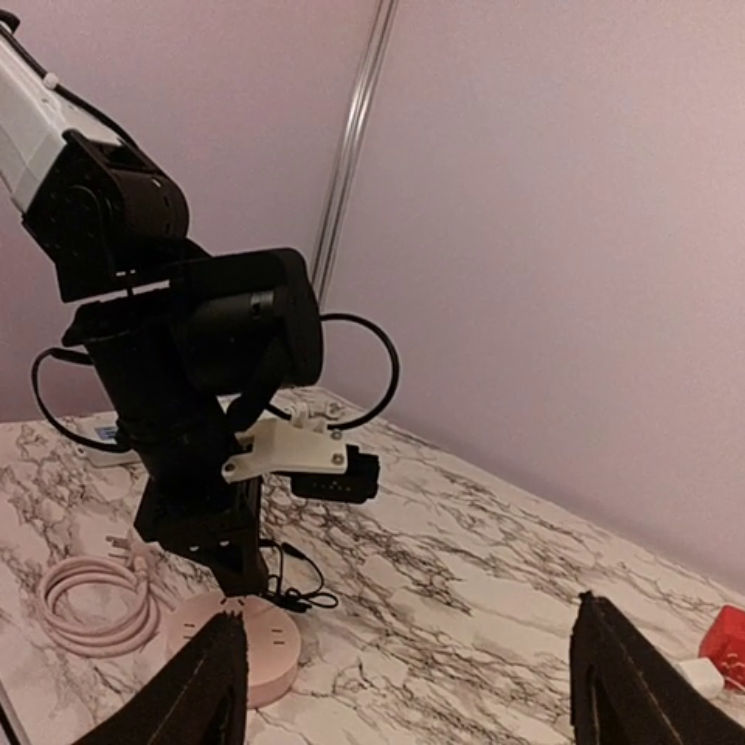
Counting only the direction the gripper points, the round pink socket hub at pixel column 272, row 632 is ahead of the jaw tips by 18 centimetres.
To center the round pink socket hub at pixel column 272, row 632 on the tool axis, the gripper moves 9 centimetres to the left and 25 centimetres down.
